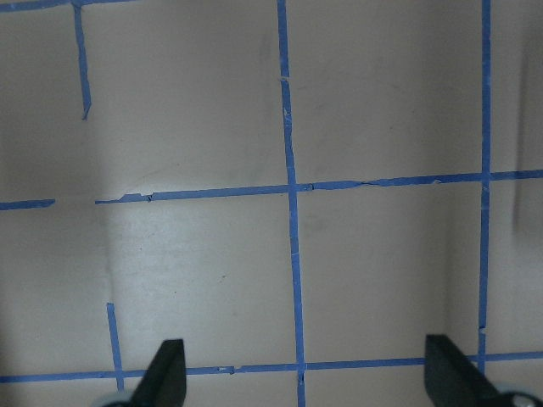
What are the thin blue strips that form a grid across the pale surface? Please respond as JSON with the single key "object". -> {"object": "tape"}
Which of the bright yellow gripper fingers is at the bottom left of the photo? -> The gripper finger visible at the bottom left is dark grey or black, not bright yellow.
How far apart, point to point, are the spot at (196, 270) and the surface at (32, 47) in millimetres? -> 337
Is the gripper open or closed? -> The gripper is open.
